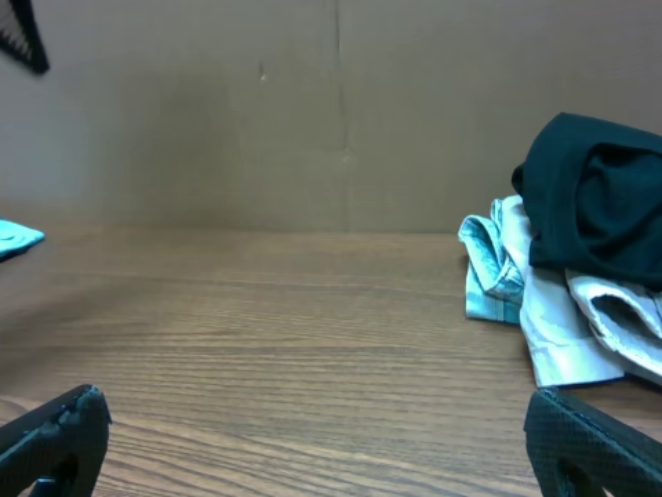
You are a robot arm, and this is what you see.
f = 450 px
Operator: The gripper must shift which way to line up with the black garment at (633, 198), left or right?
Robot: Right
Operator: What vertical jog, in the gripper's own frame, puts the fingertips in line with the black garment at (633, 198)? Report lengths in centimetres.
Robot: Down: 3.3 centimetres
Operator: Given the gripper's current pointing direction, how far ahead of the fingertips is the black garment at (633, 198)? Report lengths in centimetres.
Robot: 24.6 centimetres
